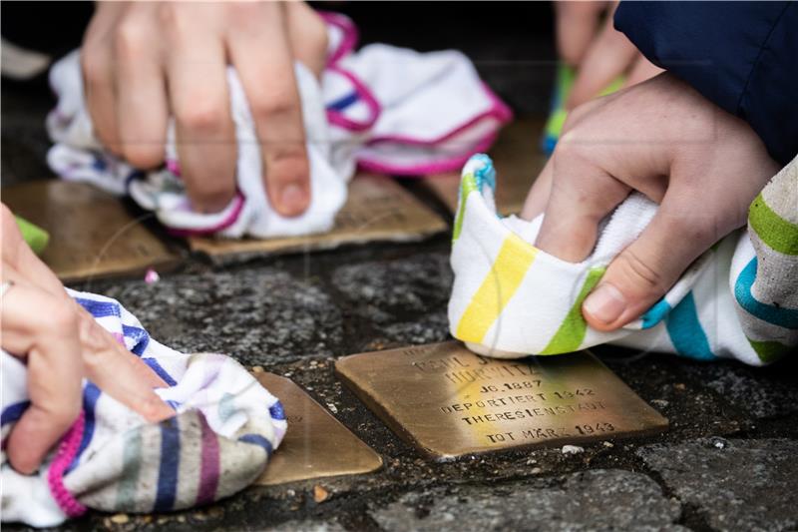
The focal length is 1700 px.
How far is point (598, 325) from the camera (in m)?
0.593
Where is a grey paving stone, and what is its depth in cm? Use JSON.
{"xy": [236, 313], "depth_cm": 63.9}
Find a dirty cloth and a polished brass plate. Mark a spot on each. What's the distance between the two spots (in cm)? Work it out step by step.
Dirty cloth: at (338, 133), depth: about 76.3 cm
Polished brass plate: at (494, 398), depth: about 58.0 cm
Difference in the image plane: about 12.1 cm
Depth difference = 76.3 - 58.0 = 18.3 cm
Straight-line distance = sqrt(difference in the image plane^2 + depth difference^2) = sqrt(12.1^2 + 18.3^2) = 21.9 cm
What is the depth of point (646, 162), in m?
0.585
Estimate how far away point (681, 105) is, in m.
0.588
